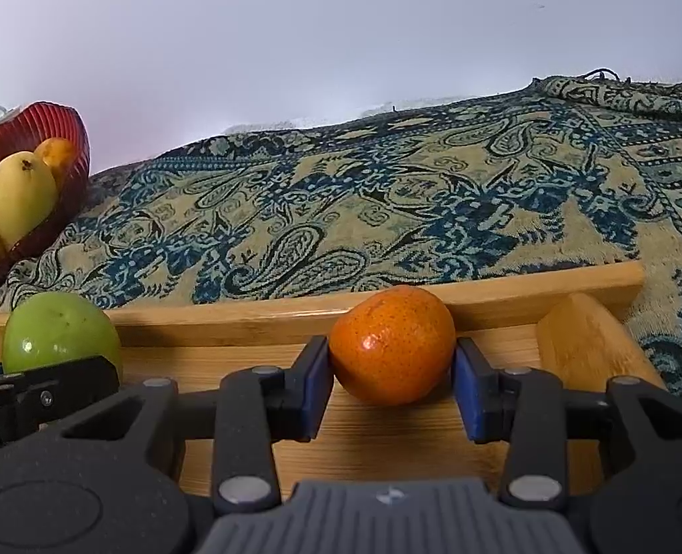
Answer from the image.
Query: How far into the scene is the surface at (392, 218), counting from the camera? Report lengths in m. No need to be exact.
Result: Around 0.28 metres.
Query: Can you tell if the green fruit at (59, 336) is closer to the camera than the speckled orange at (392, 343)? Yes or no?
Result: No.
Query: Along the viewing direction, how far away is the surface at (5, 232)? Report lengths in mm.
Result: Around 380 millimetres.
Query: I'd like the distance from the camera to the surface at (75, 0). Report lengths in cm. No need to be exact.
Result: Around 49 centimetres.
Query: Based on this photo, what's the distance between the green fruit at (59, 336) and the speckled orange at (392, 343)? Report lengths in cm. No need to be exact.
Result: Around 14 centimetres.
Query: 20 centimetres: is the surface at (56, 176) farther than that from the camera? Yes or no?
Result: Yes.
